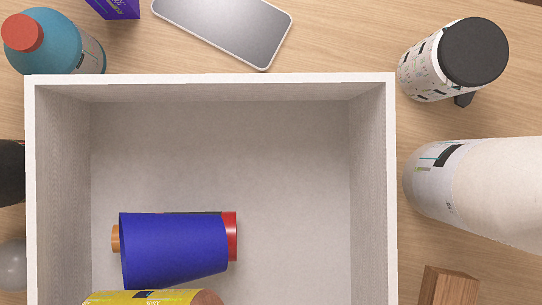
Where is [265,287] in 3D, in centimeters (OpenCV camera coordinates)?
(-0.6, 14.8, 63.9)

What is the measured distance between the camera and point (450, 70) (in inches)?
19.96

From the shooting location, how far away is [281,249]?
640 millimetres

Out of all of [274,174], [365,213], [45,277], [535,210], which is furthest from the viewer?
[274,174]

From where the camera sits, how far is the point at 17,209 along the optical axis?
62.9 centimetres

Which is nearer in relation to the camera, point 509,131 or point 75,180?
point 75,180

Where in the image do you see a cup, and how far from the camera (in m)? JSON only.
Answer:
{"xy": [170, 248], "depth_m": 0.509}

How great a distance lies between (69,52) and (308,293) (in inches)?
13.95

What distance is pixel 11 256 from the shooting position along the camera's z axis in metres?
0.576

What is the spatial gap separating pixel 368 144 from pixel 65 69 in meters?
0.286

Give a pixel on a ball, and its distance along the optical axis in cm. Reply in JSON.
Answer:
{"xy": [13, 265], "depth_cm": 57.4}

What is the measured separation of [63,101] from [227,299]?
27.3cm

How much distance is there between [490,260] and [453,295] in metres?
0.080

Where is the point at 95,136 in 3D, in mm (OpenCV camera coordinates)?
(-191, -17, 630)

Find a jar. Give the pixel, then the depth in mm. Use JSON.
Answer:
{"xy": [454, 60], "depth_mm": 507}

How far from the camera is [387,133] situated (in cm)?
47.7

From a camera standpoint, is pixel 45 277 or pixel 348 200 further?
pixel 348 200

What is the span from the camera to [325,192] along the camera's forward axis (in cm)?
64.2

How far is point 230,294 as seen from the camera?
0.637 metres

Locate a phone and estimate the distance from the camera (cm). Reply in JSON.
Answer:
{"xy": [230, 25], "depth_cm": 63.2}

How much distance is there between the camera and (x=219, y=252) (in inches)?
20.82
